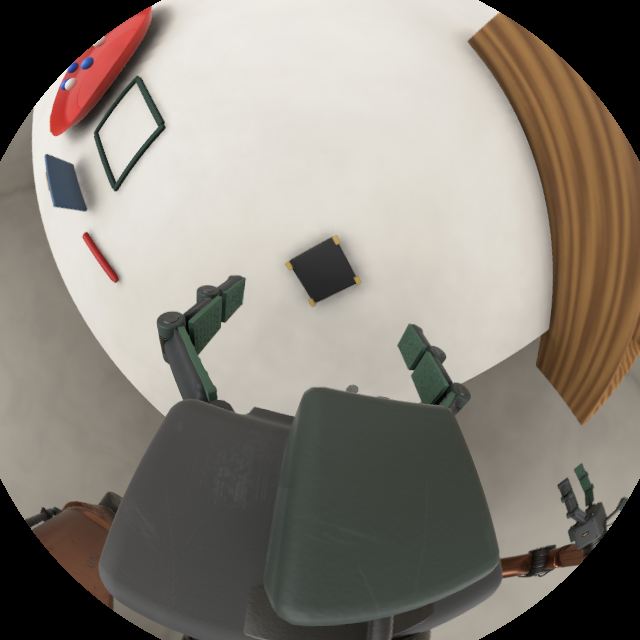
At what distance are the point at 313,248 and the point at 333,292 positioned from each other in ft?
0.185

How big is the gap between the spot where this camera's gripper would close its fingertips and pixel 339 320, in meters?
0.113

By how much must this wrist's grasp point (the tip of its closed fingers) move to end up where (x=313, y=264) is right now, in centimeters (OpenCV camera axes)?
(-1.3, -5.7, 6.3)

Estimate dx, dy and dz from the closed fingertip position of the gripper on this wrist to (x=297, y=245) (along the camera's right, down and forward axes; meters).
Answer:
(-0.032, -0.081, 0.066)

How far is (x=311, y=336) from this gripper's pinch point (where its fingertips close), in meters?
0.130

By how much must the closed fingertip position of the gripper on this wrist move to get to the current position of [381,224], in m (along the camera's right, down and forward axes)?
(0.064, -0.103, 0.049)

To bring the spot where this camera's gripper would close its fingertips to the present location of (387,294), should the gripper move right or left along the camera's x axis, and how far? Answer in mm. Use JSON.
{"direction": "right", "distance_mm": 80}

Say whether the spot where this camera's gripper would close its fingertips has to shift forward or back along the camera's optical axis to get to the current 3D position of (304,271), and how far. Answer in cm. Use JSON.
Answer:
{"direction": "forward", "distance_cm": 6.7}

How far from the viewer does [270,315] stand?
285 millimetres

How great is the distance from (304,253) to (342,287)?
0.059 m

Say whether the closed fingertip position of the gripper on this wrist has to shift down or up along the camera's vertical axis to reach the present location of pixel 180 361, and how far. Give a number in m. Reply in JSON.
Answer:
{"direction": "down", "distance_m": 0.023}

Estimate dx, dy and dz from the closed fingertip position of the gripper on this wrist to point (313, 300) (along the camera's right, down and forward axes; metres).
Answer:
(-0.013, -0.018, 0.081)

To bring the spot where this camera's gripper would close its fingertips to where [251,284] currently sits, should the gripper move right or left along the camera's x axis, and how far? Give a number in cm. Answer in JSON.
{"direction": "left", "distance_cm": 9.3}

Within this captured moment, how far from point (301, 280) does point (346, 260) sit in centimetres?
5.6

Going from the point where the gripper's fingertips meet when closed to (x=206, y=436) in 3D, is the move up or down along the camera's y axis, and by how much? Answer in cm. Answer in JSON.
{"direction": "down", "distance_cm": 3.1}

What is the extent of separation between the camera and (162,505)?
0.021 m

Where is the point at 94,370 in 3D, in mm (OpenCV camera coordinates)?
(-2029, 454, 1127)

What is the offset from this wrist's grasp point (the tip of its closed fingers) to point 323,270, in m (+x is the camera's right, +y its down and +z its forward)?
(-0.002, -0.050, 0.066)

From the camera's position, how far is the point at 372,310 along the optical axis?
0.274 metres

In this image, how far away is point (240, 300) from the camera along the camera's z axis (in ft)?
0.536
